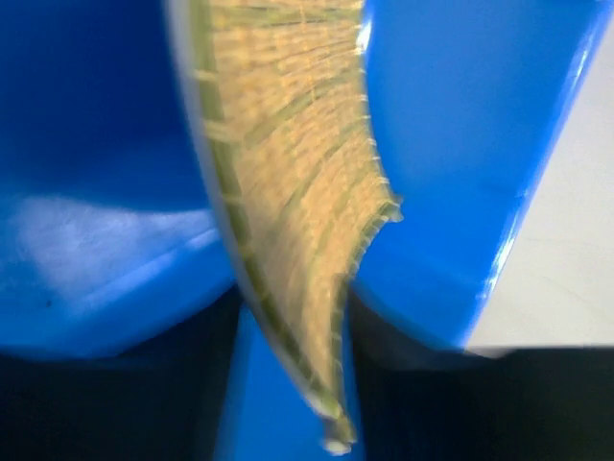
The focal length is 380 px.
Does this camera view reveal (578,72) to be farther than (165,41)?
Yes

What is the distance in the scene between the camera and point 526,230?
1.951 feet

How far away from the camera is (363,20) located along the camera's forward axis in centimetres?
25.6

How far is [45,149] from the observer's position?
0.139 m

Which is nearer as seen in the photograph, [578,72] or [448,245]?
[578,72]

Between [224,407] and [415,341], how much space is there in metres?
0.052

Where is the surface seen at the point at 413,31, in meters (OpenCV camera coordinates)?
(0.071, -0.137, 0.252)

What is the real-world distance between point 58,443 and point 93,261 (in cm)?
15.3

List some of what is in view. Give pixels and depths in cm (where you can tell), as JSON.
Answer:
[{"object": "mat", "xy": [288, 193]}, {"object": "blue bin floor", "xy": [96, 143], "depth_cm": 15.4}]

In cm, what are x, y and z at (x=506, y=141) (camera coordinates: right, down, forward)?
(13.5, -6.3, 25.3)

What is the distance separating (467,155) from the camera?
271mm

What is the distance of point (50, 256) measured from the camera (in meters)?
0.155

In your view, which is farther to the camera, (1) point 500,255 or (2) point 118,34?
(1) point 500,255

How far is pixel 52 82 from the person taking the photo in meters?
0.133

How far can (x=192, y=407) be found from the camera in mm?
68

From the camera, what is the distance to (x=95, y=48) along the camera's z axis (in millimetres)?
140

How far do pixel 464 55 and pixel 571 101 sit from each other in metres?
0.071
